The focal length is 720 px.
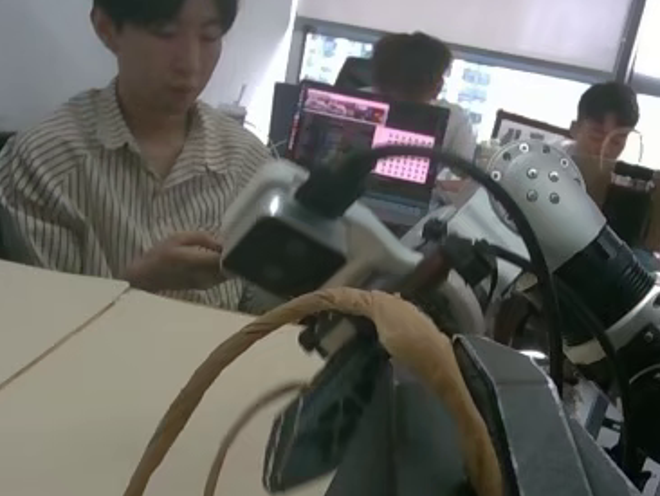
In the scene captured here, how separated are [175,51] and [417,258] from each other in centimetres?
70.9

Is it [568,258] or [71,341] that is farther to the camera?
[71,341]

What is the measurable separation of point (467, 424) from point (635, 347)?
1.048 feet

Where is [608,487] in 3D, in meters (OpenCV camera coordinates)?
(0.025, 0.022, 0.061)

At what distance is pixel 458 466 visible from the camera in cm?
6.3

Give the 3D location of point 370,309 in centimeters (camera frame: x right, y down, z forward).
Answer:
(0.5, 0.7, 7.9)

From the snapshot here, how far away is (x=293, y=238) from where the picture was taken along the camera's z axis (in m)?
0.275

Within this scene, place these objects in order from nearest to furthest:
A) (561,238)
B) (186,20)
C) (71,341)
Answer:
(561,238)
(71,341)
(186,20)

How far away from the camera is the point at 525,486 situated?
6.0cm

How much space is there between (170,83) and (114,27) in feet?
0.316

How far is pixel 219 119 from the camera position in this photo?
1030mm

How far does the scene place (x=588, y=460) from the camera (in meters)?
0.064

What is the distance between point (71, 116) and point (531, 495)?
999 millimetres

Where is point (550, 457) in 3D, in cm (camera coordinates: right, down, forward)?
(2.1, 2.0, 6.4)

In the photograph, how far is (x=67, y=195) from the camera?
3.112 ft

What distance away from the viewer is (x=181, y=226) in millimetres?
981

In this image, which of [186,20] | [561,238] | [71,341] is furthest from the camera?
[186,20]

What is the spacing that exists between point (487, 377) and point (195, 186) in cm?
94.4

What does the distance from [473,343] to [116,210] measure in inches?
36.54

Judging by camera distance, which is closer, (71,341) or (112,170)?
(71,341)

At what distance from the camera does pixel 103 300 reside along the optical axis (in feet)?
2.691

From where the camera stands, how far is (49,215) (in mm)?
947
